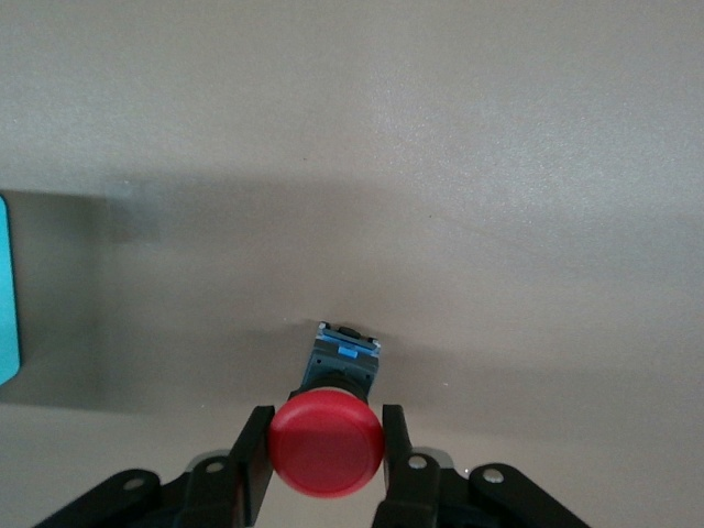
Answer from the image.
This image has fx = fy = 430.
| line length the spot at (420, 64) to the red button located at (327, 446) | 6 inches. |
| depth of the red button located at (327, 446) | 5 inches. |
| the spot at (14, 193) z distance from camera | 8 inches. |
| the spot at (420, 64) observed depth | 7 inches. |
| the spot at (189, 80) / the spot at (365, 183) distance | 4 inches. |
